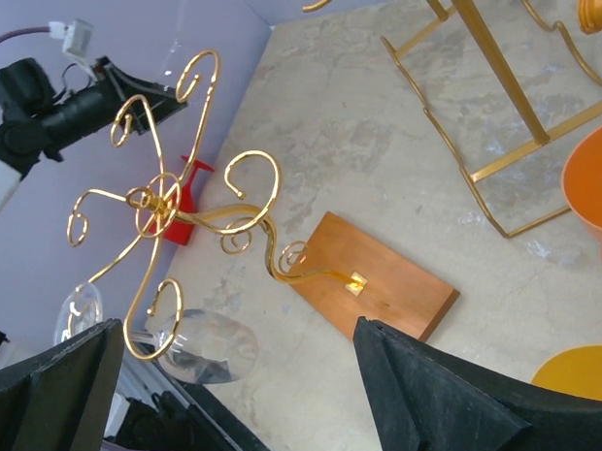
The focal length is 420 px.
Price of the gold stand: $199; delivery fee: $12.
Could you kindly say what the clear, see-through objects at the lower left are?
Stemmed glasses
What forward advance puts the fingertips level with the rack at column 161, row 199? (Unit: metres) Round it. Digits only.
0.17
lateral delta fingertips to the rack at column 161, row 199
(Unit: metres) Round it.
left by 0.06
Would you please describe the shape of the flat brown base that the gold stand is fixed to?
The brown base is rectangular.
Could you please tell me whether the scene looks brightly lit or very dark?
The scene is brightly lit enough to see the objects clearly.
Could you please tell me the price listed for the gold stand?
$199
